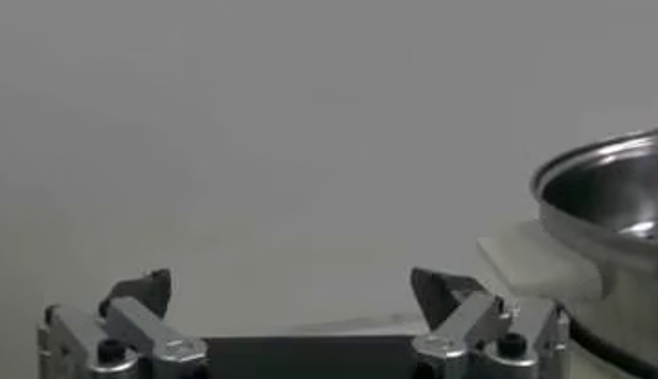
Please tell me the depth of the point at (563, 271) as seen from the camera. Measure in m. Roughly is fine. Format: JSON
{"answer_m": 0.34}

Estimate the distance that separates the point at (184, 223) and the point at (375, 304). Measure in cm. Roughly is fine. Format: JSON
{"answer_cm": 25}

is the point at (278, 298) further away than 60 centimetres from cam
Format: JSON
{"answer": true}

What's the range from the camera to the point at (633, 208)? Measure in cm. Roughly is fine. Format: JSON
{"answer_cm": 48}

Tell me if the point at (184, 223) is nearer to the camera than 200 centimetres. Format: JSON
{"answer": true}

